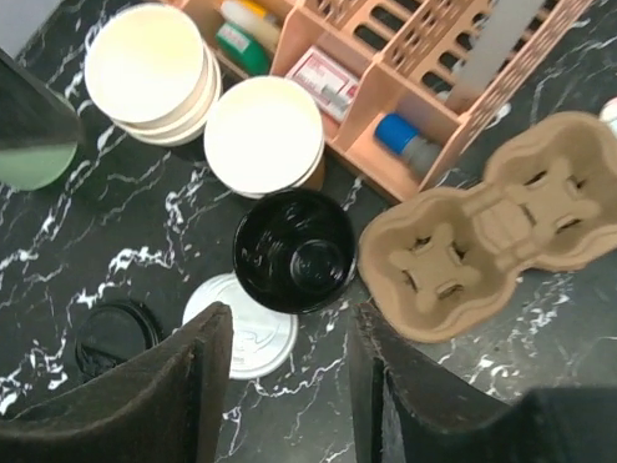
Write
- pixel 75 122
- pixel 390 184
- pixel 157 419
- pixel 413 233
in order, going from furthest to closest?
1. pixel 390 184
2. pixel 413 233
3. pixel 75 122
4. pixel 157 419

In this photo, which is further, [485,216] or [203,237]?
[203,237]

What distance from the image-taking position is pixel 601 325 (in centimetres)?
42.4

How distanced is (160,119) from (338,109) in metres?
0.154

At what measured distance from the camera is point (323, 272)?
0.459 meters

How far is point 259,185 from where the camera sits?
0.387 m

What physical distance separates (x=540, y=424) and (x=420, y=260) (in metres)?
0.416

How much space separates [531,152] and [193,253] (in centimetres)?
29.9

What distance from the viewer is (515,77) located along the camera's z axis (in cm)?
44.4

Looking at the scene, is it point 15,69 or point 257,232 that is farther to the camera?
point 257,232

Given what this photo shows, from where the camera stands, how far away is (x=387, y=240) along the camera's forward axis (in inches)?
16.76

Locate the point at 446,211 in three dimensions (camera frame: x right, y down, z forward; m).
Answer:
(0.109, -0.015, 0.424)

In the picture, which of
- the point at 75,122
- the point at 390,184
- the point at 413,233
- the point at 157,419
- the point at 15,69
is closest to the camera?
the point at 157,419

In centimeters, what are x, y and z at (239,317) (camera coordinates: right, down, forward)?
(-5.7, 7.2, 45.1)

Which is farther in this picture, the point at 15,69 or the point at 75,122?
the point at 75,122

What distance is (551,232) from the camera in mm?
425

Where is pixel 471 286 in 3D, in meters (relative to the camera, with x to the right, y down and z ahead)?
(0.130, 0.044, 0.429)

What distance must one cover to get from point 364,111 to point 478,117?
0.092 meters

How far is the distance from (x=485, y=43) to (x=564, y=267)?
0.560 ft

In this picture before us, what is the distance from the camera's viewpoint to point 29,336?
0.513 meters

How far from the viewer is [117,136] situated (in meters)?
0.537

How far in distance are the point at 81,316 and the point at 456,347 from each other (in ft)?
1.124

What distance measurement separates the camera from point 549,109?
0.467 meters
